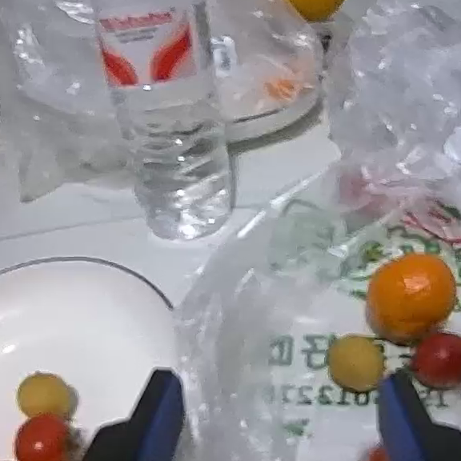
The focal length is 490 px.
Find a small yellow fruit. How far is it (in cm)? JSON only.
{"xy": [357, 364], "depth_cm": 21.3}
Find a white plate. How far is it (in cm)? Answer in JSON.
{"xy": [86, 320], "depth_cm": 25.0}
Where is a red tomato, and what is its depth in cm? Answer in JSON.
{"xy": [41, 443], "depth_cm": 17.5}
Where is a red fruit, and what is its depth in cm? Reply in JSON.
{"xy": [446, 357], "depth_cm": 20.8}
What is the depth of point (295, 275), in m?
0.268
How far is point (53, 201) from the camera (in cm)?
37.6
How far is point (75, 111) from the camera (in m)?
0.311
